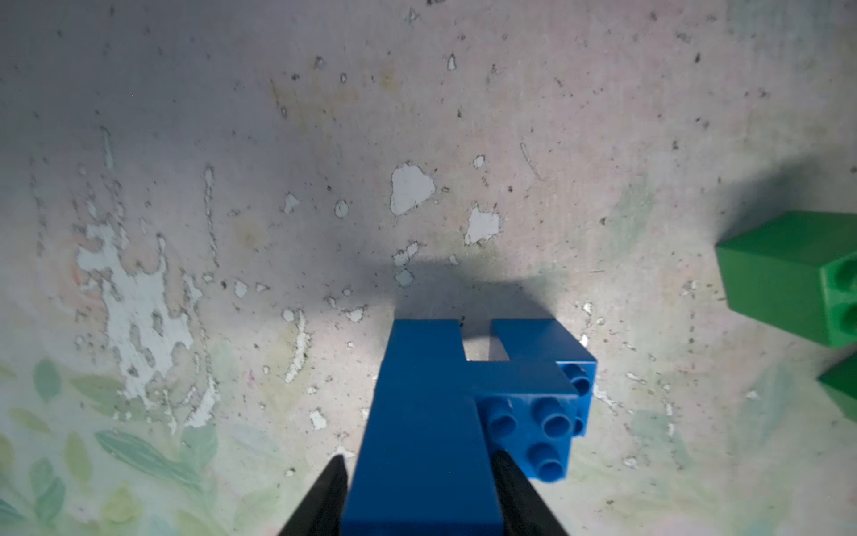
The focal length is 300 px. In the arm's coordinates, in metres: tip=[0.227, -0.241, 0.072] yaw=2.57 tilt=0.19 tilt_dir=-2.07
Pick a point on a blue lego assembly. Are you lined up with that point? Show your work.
Blue lego assembly: at (453, 408)
Going straight down, the gripper lands at: (420, 357)
Gap right in the picture ≈ 0.009 m
Gap up in the picture ≈ 0.019 m (measured in the arm's xy plane; from this camera angle, the point appears below the landing spot)
Picture right, in the arm's axes = (cos(yaw), sin(yaw)) = (cos(2.57), sin(2.57)) = (-0.841, 0.541)
Picture up, in the arm's axes = (-sin(yaw), cos(yaw)) = (-0.541, -0.841)
Move = gap right × picture right + gap up × picture up = 0.009 × (-0.841, 0.541) + 0.019 × (-0.541, -0.841) = (-0.018, -0.011) m
New position = tip + move = (0.227, -0.241) + (-0.018, -0.011) = (0.209, -0.252) m
Length of the move = √((-0.018)² + (-0.011)²) = 0.021 m
Lined up (within 0.02 m)? 0.021 ≥ 0.02, so no
